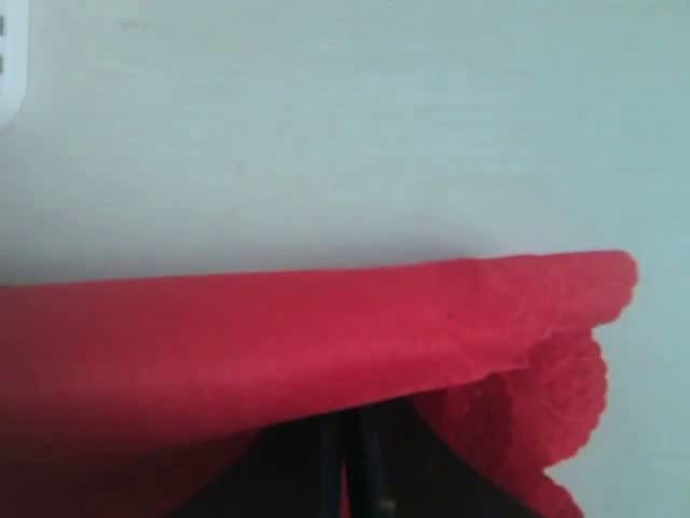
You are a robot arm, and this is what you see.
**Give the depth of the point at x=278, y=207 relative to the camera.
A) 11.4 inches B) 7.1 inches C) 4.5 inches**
C

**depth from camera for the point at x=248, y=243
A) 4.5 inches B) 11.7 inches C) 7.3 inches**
A

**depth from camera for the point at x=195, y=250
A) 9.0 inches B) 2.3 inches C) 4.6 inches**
C

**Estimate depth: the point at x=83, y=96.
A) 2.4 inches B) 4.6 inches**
B

